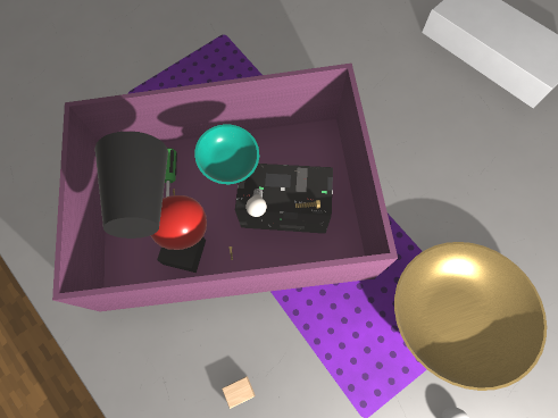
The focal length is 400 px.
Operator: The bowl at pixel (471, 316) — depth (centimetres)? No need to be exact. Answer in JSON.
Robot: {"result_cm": 53}
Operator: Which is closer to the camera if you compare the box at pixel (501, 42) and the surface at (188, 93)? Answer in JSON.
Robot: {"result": "surface at (188, 93)"}
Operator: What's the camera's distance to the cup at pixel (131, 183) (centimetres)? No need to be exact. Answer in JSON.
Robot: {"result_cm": 42}
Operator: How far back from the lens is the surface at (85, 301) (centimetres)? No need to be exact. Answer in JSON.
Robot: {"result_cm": 45}
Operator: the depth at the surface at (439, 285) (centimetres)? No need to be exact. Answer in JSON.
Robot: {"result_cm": 54}
